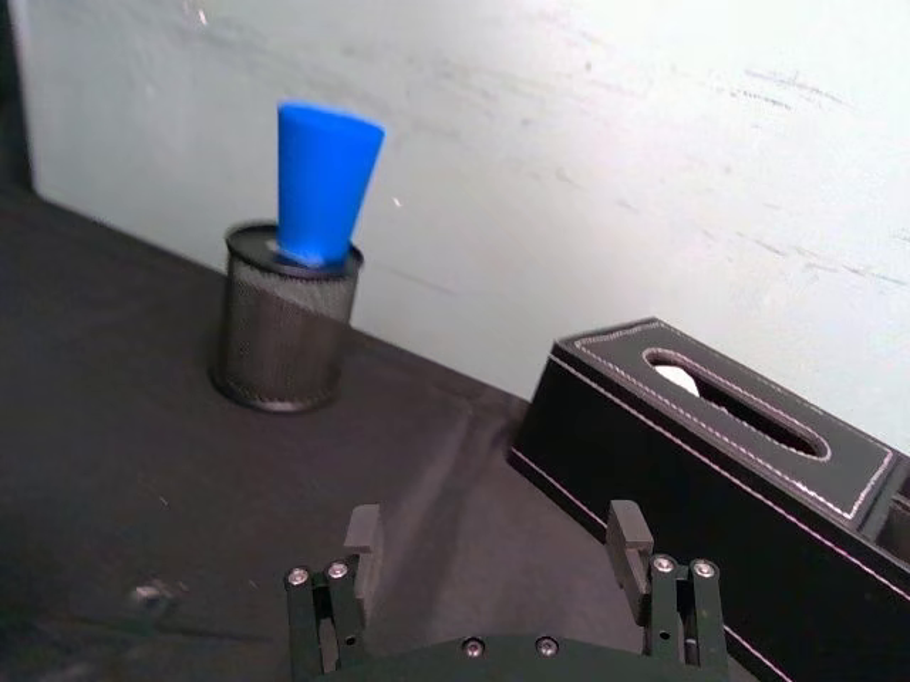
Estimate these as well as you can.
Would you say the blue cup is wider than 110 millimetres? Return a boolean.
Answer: false
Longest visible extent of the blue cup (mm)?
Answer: about 97 millimetres
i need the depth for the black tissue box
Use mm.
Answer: about 262 millimetres
